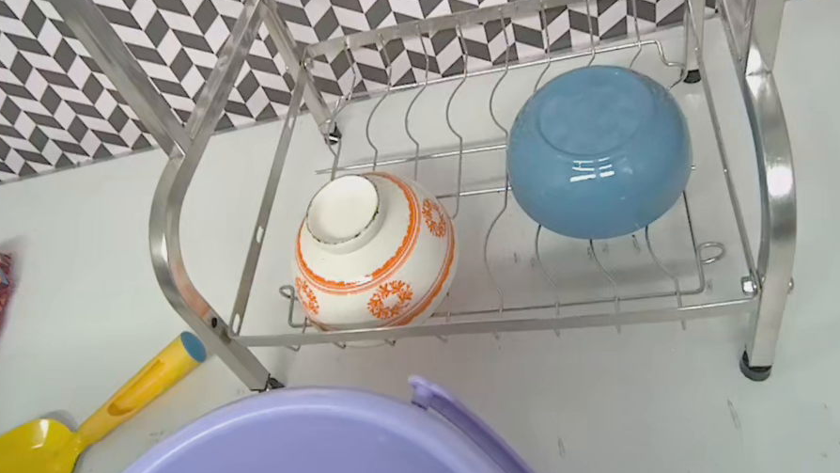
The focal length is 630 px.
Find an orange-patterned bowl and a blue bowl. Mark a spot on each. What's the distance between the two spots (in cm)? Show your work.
Orange-patterned bowl: at (375, 240), depth: about 36.4 cm
Blue bowl: at (600, 138), depth: about 36.2 cm
Difference in the image plane: about 14.0 cm
Depth difference = 36.4 - 36.2 = 0.2 cm
Straight-line distance = sqrt(difference in the image plane^2 + depth difference^2) = sqrt(14.0^2 + 0.2^2) = 14.0 cm
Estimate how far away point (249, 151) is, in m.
0.599
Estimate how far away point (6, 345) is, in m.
0.541
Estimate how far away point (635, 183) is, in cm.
35.8
